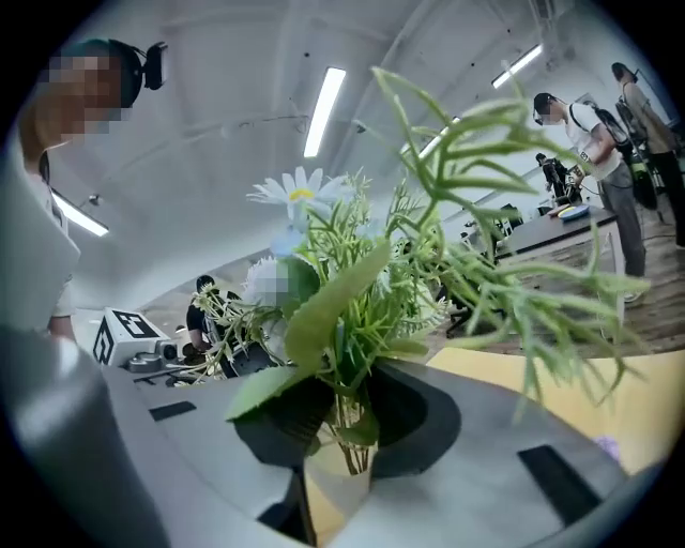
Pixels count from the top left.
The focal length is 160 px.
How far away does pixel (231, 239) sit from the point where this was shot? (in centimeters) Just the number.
267.3
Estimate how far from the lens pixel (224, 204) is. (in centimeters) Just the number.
272.8
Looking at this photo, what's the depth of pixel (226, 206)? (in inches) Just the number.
108.0
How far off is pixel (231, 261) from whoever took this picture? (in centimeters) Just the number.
258.0
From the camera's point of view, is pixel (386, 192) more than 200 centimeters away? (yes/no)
yes
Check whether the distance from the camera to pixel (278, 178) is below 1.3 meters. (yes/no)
no
